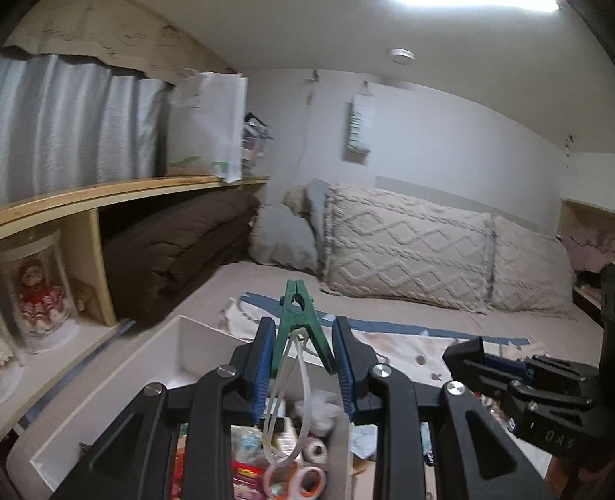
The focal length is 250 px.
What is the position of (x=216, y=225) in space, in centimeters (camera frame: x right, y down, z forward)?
(-25.5, -7.0, 66.2)

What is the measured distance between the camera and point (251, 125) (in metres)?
0.851

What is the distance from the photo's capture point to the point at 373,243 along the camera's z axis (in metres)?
0.792

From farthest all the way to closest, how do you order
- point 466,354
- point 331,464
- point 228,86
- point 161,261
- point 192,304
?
point 228,86, point 192,304, point 161,261, point 331,464, point 466,354

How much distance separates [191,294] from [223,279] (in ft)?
0.459

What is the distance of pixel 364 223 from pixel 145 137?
32.95 inches

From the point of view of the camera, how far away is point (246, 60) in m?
0.969

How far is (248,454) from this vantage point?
0.663 ft

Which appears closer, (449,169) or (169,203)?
(169,203)

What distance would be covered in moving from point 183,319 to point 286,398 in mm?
190

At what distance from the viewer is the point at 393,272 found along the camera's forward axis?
0.787 metres

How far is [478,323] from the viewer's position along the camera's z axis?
686 millimetres

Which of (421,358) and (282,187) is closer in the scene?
(421,358)

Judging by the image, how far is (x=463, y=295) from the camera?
782 millimetres

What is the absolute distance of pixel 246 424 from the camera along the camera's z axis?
65 millimetres

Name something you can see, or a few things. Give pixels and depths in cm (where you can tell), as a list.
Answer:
- white box (103, 400)
- green clothespin (297, 320): 11.2 cm

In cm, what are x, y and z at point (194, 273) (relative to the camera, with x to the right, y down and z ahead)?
(-28.4, 5.7, 57.4)

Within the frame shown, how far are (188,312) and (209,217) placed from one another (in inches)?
10.09
